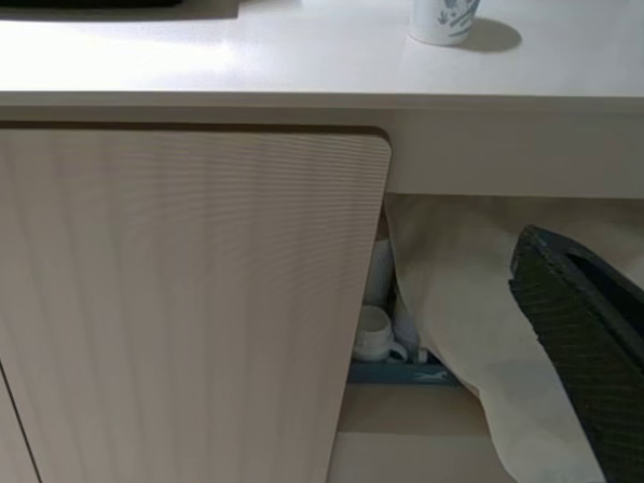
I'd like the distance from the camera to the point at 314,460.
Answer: 93.8 cm
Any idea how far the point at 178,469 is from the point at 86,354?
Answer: 26.1 cm
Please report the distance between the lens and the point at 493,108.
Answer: 61.9 cm
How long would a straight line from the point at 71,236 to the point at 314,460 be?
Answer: 46.8 cm
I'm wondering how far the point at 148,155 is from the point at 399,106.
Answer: 21.7 cm
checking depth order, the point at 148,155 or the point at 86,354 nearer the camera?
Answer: the point at 148,155
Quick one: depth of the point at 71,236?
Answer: 66.1 cm
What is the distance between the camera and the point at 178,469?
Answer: 94.3 cm
